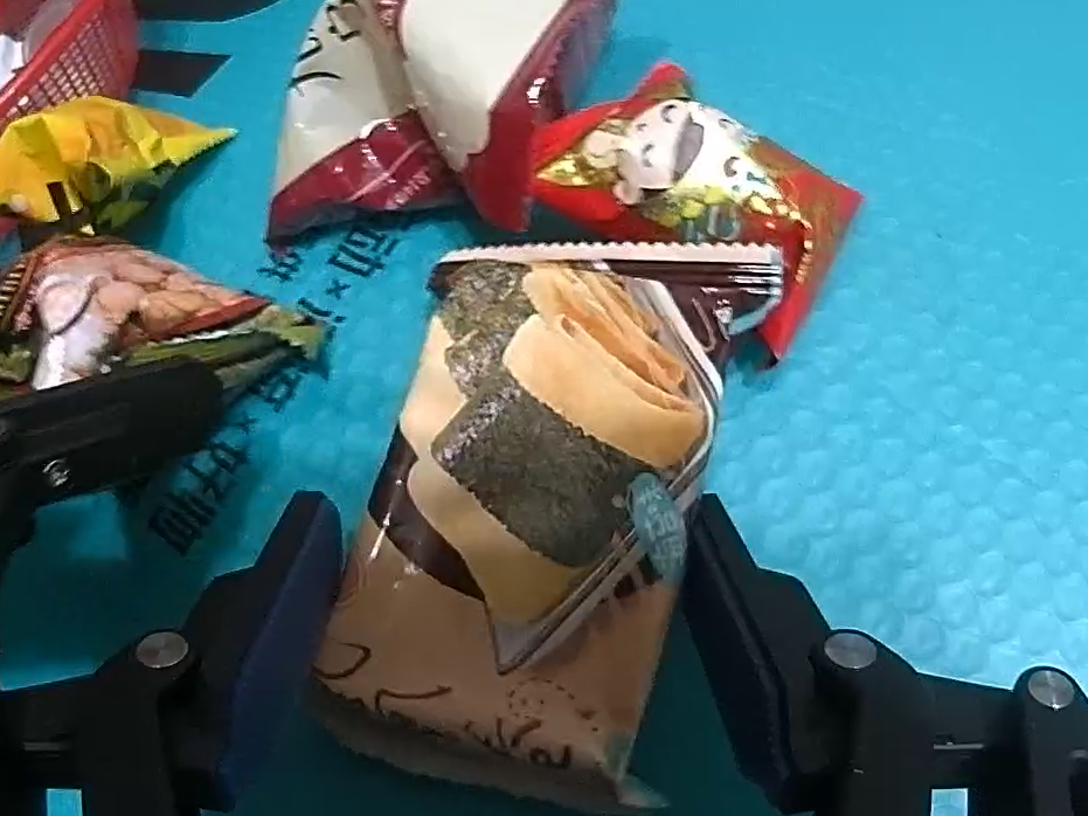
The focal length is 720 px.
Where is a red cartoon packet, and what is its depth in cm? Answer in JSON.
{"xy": [687, 180], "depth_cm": 12.5}
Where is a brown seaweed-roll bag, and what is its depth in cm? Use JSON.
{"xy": [547, 481], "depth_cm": 10.6}
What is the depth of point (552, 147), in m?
0.135
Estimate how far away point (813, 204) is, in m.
0.128
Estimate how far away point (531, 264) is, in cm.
12.8
